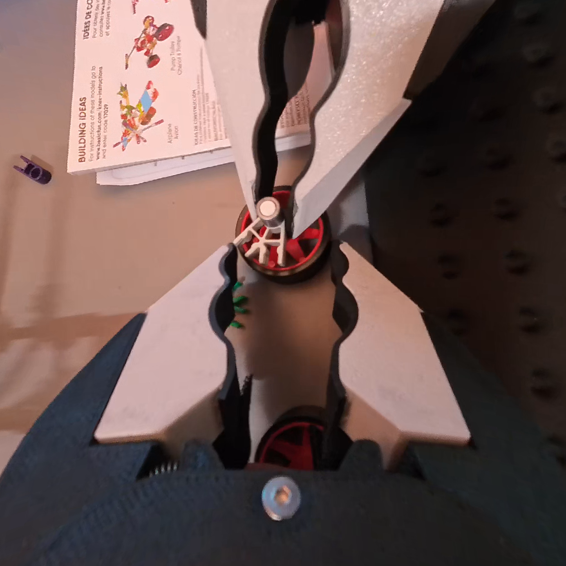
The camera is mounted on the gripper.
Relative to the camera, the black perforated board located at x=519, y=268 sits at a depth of 0.12 metres.
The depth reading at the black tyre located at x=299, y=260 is 0.14 metres.
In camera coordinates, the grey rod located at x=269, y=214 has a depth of 0.12 metres.
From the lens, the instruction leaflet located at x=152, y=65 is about 0.17 metres away.
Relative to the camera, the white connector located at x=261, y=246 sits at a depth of 0.13 metres.
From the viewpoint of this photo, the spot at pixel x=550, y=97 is 0.13 metres away.
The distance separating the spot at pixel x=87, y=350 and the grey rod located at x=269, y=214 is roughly 0.13 metres.
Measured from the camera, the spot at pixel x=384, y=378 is 0.07 metres away.
